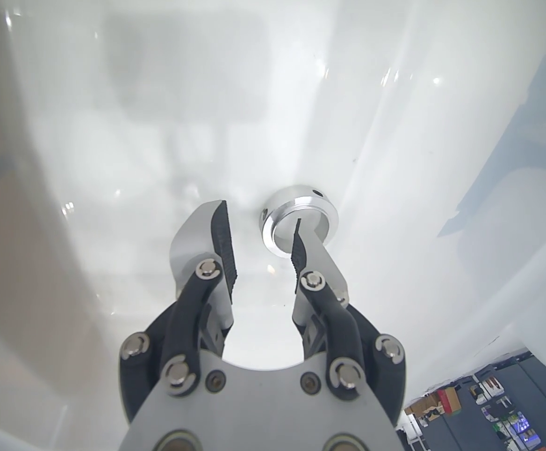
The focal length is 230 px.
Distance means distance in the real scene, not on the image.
**What's the length of the vector from the spot at (56, 31) to the spot at (442, 178)?**
226 mm

**What's the distance between the spot at (233, 61) and the spot at (134, 237)?**
About 114 mm.

**Need to know the nearer one: the spot at (441, 398) or the spot at (56, 31).**
The spot at (56, 31), it seems.

**Compare the spot at (196, 339) with the spot at (442, 178): which one is closer to the camera?**
The spot at (196, 339) is closest.

**Which of the spot at (134, 237) or the spot at (233, 61) is the shorter distance from the camera?**
The spot at (233, 61) is nearer the lens.

